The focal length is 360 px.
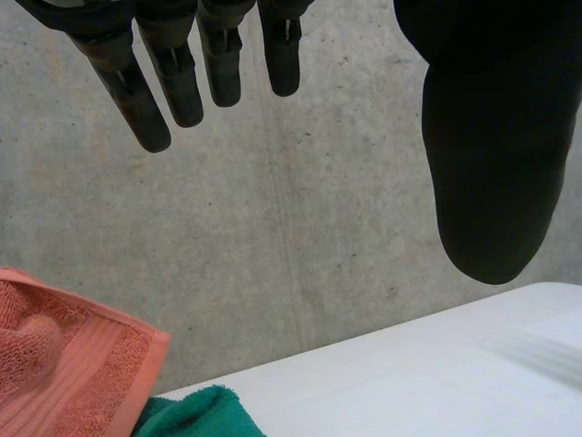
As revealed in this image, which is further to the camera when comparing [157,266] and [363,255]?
[363,255]

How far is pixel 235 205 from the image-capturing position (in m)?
0.681

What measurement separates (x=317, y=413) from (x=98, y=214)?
0.471 m

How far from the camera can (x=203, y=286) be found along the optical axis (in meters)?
0.661

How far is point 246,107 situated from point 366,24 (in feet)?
1.075

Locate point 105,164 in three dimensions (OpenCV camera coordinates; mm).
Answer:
(-317, -92, 615)

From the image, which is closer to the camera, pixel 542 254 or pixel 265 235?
pixel 265 235

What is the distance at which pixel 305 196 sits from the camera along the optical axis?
0.723 m

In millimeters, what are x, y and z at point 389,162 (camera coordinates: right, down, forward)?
(212, -120, 781)

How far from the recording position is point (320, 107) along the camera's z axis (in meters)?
0.736

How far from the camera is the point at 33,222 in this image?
58.2 centimetres

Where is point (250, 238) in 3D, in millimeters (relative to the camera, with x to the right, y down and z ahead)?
(-76, 38, 689)

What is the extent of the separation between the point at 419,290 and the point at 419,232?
0.129 m

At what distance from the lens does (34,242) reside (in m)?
0.582

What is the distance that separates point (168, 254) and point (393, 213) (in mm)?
469

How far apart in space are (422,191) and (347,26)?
387 mm

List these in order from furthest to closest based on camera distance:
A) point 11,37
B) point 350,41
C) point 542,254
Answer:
point 542,254, point 350,41, point 11,37

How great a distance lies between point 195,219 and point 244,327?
0.731 ft

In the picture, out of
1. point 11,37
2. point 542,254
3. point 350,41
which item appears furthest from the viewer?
point 542,254

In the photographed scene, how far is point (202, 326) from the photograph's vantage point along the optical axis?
25.98 inches

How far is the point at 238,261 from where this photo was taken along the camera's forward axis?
682 millimetres

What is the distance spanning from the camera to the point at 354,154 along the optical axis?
2.482ft
